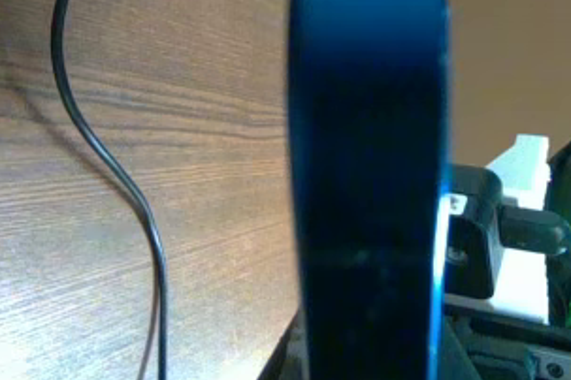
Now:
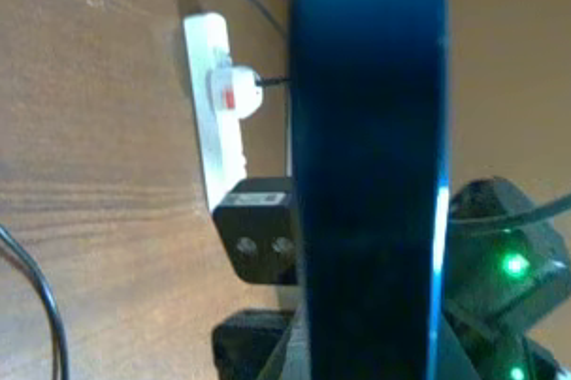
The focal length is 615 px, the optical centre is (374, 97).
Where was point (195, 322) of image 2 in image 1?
[282, 254]
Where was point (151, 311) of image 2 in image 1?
[240, 236]
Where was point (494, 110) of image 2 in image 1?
out of view
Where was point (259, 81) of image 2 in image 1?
hidden
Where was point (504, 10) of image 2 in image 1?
out of view
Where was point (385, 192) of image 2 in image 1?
on the gripper
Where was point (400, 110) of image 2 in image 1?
on the gripper
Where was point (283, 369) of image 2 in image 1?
on the gripper
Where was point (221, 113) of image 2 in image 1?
hidden
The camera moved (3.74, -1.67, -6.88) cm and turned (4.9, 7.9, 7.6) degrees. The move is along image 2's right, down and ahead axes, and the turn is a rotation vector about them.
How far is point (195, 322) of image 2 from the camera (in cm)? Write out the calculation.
In image 1: (282, 254)
Lens distortion: small
With the camera's turn undone = (282, 254) rotated by (-4.9, -7.9, -7.6) degrees = (216, 334)
Parallax in x = 216 - 195 = 21 px
Pixels from centre = 216 - 374 = -158 px
Depth = (focal length · move right - pixels from centre · move ahead) / parallax = (615 · 3.74 - (-158) · (-6.88)) / 21 = (2300.1 - 1087.04) / 21 = 1213.06 / 21 = 57.8 cm
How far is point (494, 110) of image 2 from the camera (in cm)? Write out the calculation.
In image 1: out of view, so can't triangulate
Depth by eye ≈ 101.1 cm
